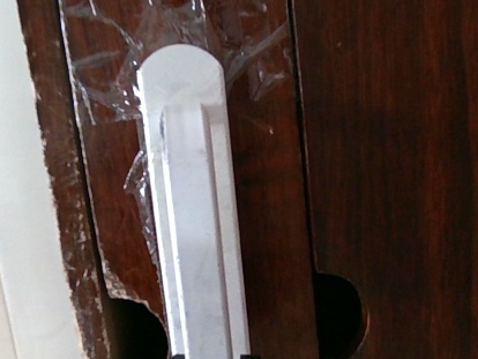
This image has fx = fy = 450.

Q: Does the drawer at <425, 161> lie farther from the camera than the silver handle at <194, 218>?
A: Yes.
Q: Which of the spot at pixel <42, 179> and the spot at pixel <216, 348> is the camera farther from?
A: The spot at pixel <42, 179>.
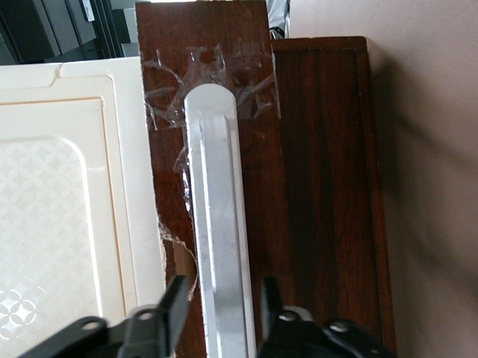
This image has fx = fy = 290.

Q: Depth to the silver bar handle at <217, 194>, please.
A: Around 149 millimetres.
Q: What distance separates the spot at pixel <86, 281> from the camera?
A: Around 264 millimetres.
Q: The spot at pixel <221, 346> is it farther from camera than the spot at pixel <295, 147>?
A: No.
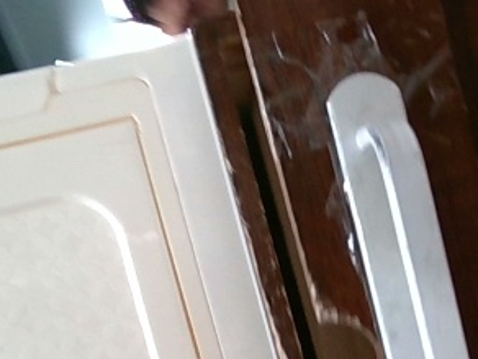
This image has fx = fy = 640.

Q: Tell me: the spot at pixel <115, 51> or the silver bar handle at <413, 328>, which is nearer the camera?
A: The silver bar handle at <413, 328>.
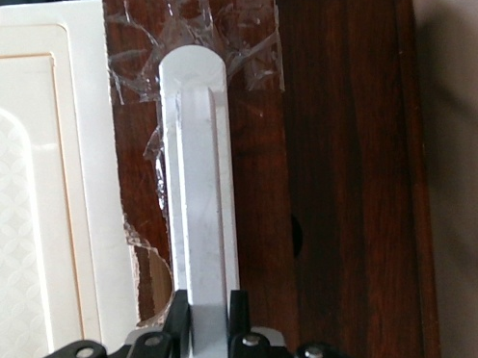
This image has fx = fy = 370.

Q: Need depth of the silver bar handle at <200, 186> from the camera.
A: Around 145 millimetres.
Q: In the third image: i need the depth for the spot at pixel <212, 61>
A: Around 337 millimetres.
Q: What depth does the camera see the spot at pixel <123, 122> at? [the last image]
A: Around 175 millimetres.
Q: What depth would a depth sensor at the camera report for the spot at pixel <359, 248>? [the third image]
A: Around 240 millimetres.
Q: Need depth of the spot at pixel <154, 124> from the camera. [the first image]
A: Around 150 millimetres.
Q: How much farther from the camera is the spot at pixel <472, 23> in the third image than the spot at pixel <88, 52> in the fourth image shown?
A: 94 millimetres.
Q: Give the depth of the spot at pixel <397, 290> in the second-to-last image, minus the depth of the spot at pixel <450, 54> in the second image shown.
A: 46 millimetres.
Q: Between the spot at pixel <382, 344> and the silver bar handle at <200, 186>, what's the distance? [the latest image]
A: Around 215 millimetres.
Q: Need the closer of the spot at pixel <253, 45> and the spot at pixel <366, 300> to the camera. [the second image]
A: The spot at pixel <253, 45>.
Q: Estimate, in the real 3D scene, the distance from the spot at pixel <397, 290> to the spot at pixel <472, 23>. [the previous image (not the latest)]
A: Around 180 millimetres.
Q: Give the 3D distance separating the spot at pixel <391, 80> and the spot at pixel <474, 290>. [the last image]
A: Around 144 millimetres.
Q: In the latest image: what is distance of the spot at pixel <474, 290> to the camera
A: Around 232 millimetres.
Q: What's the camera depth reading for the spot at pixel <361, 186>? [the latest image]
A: Around 262 millimetres.
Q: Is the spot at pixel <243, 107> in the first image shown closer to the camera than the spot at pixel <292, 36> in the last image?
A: Yes.
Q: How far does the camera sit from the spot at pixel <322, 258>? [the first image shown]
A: Around 176 millimetres.
